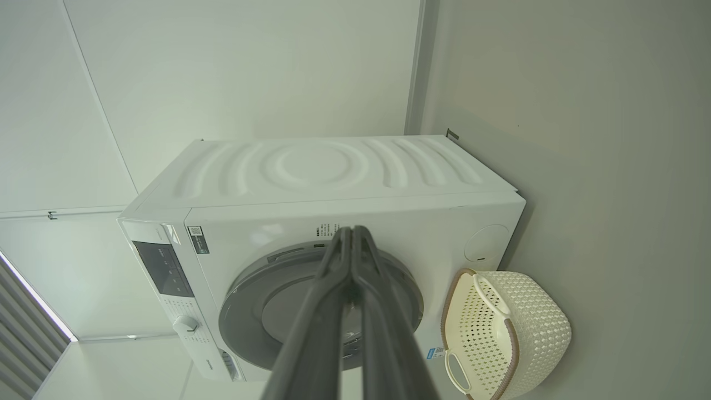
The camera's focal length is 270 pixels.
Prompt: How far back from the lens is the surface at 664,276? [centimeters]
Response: 29.1 cm, roughly.

